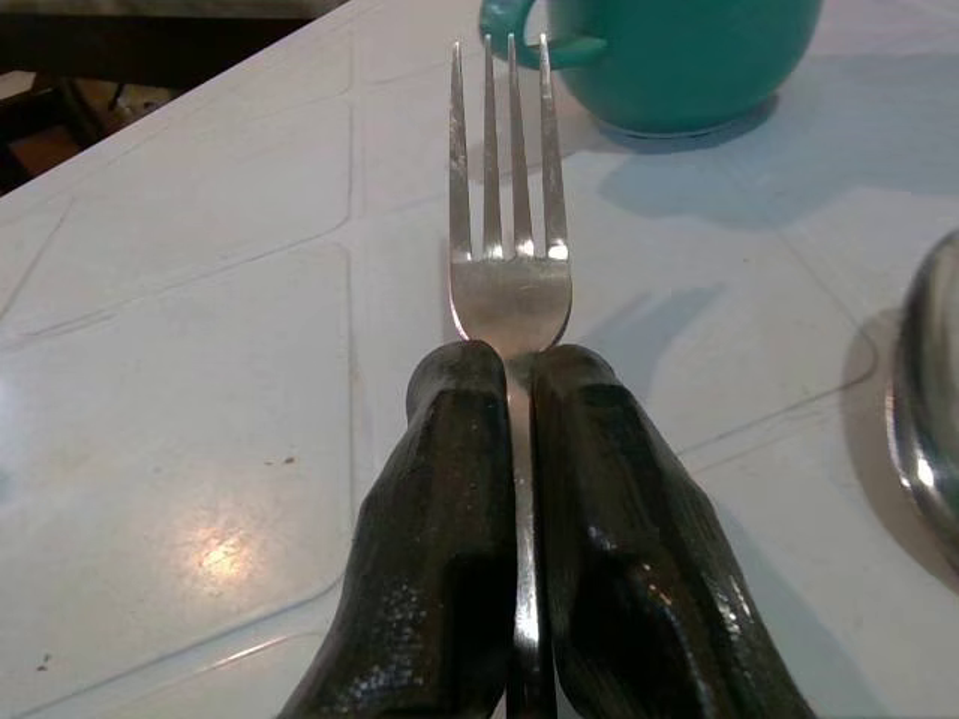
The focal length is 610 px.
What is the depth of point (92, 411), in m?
0.14
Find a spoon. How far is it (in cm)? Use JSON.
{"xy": [923, 388], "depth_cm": 9.9}
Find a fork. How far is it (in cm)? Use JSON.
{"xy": [511, 288], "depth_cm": 13.0}
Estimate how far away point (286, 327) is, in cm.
14.8
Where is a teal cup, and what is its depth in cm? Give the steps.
Position in the image: (654, 66)
Edges: (553, 67), (794, 67)
Apparent span = 794 - 553 = 241 px
True span ≈ 6.1 cm
Depth = focal length * true span / apparent span = 610 * 6.1 / 241 = 15.4 cm
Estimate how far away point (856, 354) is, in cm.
11.0
